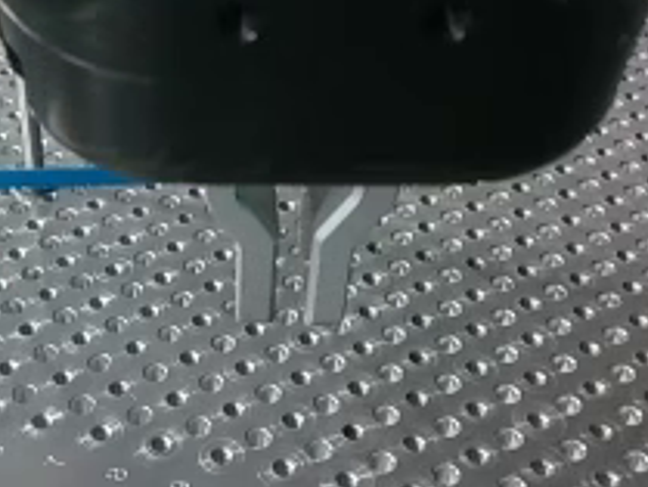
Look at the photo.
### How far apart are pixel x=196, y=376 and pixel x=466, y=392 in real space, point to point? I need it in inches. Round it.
4 inches

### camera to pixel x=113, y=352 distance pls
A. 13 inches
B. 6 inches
A

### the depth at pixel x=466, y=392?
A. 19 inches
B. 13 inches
B

